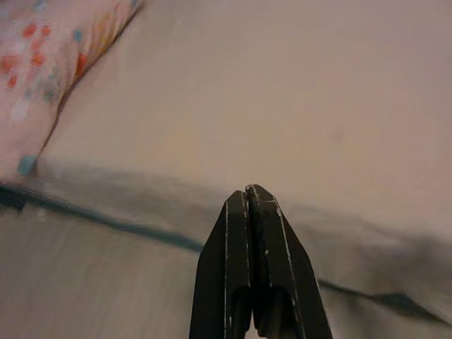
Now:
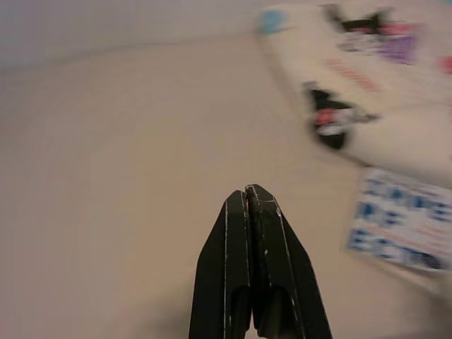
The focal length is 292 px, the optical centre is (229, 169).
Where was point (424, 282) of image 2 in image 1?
out of view
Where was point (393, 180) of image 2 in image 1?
out of view
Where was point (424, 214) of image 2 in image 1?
out of view
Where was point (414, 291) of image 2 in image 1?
out of view
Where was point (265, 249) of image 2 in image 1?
on the gripper
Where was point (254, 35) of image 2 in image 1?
out of view
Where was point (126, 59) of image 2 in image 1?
out of view
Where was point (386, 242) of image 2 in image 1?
out of view
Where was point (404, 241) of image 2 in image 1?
out of view
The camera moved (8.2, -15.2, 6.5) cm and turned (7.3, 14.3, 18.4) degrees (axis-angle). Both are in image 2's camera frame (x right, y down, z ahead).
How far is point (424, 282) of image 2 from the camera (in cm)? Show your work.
In image 1: out of view, so can't triangulate
Depth ≈ 38.8 cm
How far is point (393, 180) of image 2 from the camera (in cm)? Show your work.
In image 1: out of view, so can't triangulate
Depth ≈ 49.5 cm
